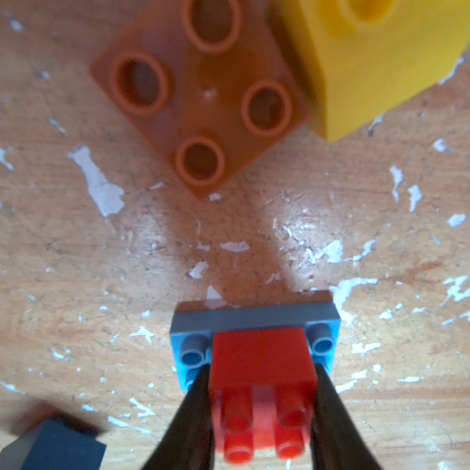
So how far away from us is the red lego brick at pixel 264,379 in this picture? (Unit: centimetres) -> 7.8 cm
The red lego brick at pixel 264,379 less wide than 1.5 cm? (Y/N) -> N
